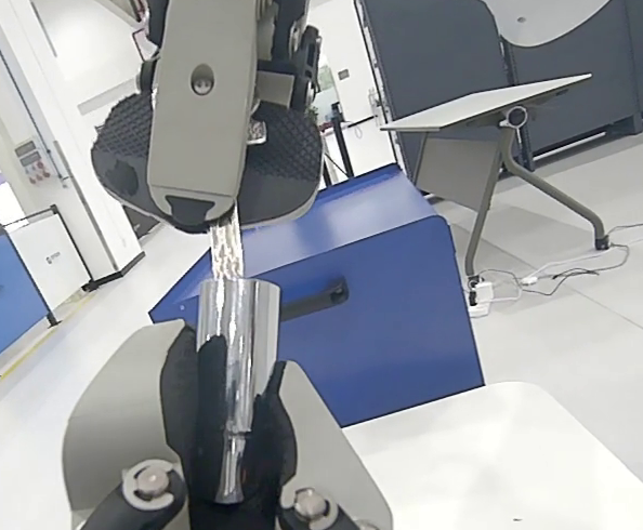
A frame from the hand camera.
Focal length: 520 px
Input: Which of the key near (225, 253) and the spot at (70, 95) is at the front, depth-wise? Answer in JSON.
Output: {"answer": "key near (225, 253)"}
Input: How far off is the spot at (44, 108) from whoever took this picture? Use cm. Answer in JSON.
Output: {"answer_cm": 536.1}
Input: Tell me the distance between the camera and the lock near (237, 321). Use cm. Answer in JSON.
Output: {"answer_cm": 11.8}
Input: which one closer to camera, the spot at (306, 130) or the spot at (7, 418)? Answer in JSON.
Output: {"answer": "spot at (306, 130)"}
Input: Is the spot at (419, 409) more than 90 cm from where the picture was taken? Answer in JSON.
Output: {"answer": false}
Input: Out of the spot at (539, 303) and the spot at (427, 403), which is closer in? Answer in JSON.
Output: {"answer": "spot at (427, 403)"}
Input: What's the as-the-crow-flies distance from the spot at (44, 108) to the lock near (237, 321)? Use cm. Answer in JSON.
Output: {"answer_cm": 618.9}
